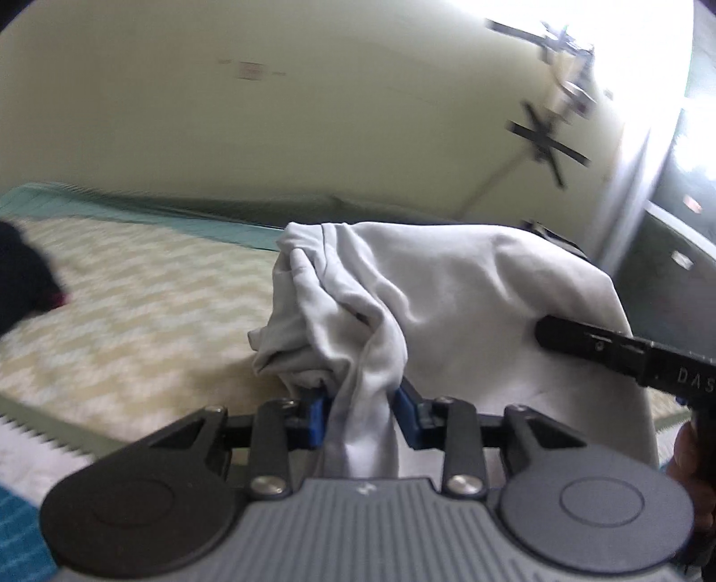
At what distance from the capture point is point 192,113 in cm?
35.7

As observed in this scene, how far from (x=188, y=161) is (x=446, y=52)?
0.432 meters

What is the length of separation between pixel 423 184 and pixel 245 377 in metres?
0.456

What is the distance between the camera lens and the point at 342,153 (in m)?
0.479

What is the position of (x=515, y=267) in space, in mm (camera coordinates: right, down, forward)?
(80, -20, 164)

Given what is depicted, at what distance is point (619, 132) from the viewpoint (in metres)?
0.529

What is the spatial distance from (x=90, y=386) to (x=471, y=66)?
629 mm

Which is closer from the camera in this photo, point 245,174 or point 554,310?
point 554,310

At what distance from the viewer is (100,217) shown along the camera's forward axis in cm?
31.8

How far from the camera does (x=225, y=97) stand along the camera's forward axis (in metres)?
0.363

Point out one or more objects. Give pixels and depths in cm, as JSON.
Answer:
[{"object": "crumpled white garment", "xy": [452, 295], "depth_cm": 15.9}, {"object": "zigzag bedspread", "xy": [134, 313], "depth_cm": 21.8}, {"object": "pale wall", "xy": [313, 112], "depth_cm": 42.6}]

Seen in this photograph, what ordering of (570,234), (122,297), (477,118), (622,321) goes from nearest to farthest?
(622,321)
(122,297)
(477,118)
(570,234)

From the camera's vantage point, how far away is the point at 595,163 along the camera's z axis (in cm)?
56.9

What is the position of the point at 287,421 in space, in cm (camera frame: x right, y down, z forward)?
(-2.3, 3.4, 9.2)

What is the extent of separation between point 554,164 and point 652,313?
37.0 centimetres

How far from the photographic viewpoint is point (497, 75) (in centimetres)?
43.8

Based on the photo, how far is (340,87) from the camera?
1.372ft

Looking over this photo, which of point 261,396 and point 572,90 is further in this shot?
point 572,90
